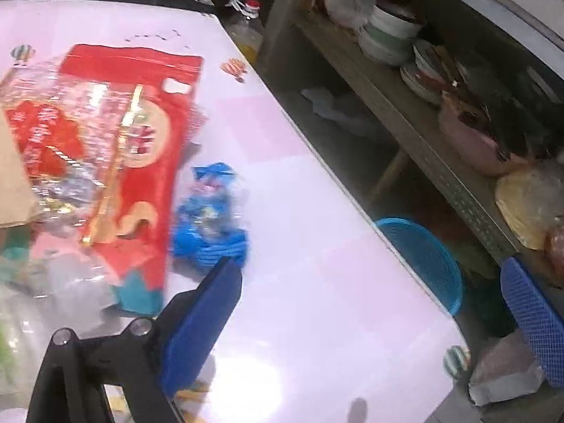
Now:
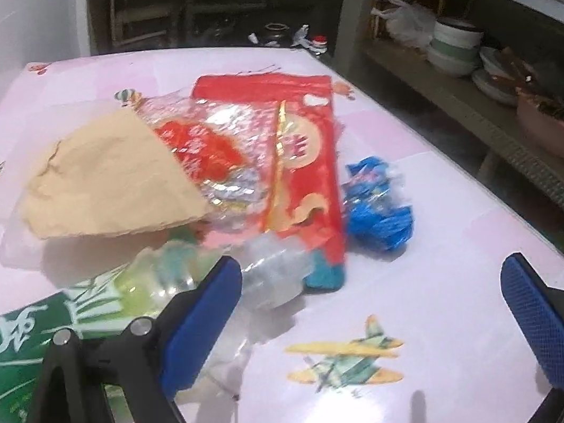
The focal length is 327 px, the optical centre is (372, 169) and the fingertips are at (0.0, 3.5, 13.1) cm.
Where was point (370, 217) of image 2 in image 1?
[193, 242]
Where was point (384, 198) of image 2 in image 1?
[214, 220]
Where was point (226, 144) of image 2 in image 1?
[71, 132]
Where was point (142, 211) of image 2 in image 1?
out of view
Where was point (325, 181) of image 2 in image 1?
[160, 187]
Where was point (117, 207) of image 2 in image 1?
out of view
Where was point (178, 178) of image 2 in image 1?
[15, 172]
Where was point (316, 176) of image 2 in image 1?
[152, 180]
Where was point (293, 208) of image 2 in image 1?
[122, 216]
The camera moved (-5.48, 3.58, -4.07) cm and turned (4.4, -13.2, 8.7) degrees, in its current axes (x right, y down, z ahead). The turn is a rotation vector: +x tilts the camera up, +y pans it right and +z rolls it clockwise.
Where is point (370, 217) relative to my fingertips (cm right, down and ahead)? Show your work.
In image 1: (193, 242)
Lens distortion: too large to triangulate
Estimated depth ≈ 22.4 cm
Right of the camera = (x - centre x) · depth / focal length = (370 - 372) · 22.4 / 327 = -0.1 cm
Down from the camera = (y - centre y) · depth / focal length = (217 - 169) · 22.4 / 327 = 3.3 cm
From the fingertips = (right, down, depth) - fingertips = (-0.1, 3.3, 22.4) - (0.0, 3.5, 13.1) = (-0.1, -0.2, 9.3) cm
Would closing now pinch that exact spot? no
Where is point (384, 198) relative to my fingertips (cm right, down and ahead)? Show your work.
In image 1: (214, 220)
Lens distortion: too large to triangulate
Estimated depth ≈ 23.6 cm
Right of the camera = (x - centre x) · depth / focal length = (384 - 372) · 23.6 / 327 = 0.9 cm
Down from the camera = (y - centre y) · depth / focal length = (198 - 169) · 23.6 / 327 = 2.1 cm
From the fingertips = (right, down, depth) - fingertips = (0.9, 2.1, 23.6) - (0.0, 3.5, 13.1) = (0.9, -1.4, 10.5) cm
Would closing now pinch that exact spot? no
